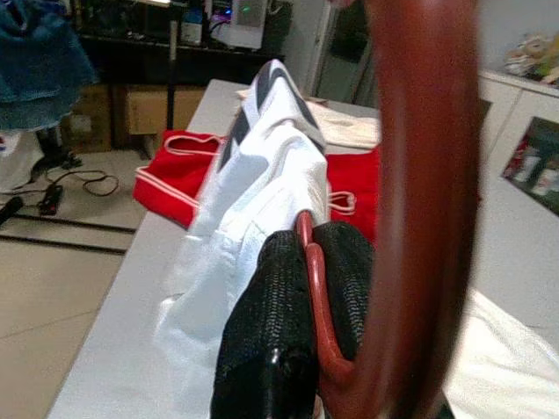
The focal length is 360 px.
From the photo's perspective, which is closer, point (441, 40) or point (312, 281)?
point (441, 40)

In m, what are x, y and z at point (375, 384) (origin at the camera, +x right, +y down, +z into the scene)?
(0.016, 0.029, 0.059)

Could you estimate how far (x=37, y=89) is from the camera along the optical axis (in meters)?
1.058

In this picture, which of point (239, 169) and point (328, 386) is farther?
point (239, 169)

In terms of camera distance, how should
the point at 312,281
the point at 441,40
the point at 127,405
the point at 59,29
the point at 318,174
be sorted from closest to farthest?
the point at 441,40 < the point at 312,281 < the point at 318,174 < the point at 127,405 < the point at 59,29

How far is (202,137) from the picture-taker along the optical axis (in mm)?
580

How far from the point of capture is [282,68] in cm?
19.7

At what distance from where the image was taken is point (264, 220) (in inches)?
4.65

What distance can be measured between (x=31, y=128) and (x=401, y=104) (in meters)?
1.329

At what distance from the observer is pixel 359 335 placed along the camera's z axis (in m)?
0.061

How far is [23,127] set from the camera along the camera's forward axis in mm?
1080

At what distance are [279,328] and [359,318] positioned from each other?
14 mm

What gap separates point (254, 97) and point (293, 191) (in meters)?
0.105

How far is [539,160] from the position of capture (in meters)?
1.060

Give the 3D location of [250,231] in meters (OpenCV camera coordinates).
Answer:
(-0.010, 0.007, 0.120)

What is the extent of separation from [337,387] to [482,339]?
403 mm

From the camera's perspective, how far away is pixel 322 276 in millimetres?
71
